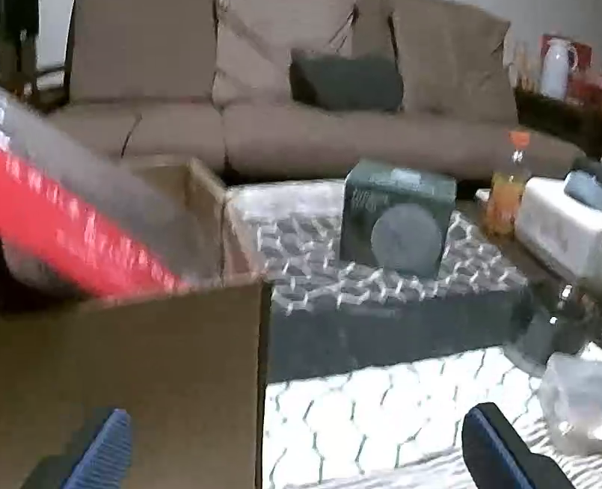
(1) What's the distance from my viewpoint to the dark green box near [395, 218]? No need to be exact. Reply in plain English.
Solution: I'd say 485 mm.
(2) distance camera the brown sofa near [291, 83]
No need to be exact. Reply in plain English.
Solution: Somewhere near 1502 mm.
(3) The orange bottle near [509, 188] — depth? No need to be exact. Reply in plain English.
Solution: Roughly 640 mm.
(4) How far away does the surface at [298, 465] sit from the point where this was shot? No need to be exact. Reply in plain English.
Solution: About 266 mm.
(5) I want to know how far the white tissue box near [568, 218] is from the camera. No need to be exact. Reply in plain English.
Solution: About 531 mm from the camera.
(6) Could you estimate how far the surface at [503, 4] is from the camera? No need to be exact. Reply in plain English.
Solution: Estimated at 1909 mm.
(7) Give me the range from the camera to the surface at [341, 61]. No need to be exact. Reply in plain English.
Solution: 1496 mm from the camera.
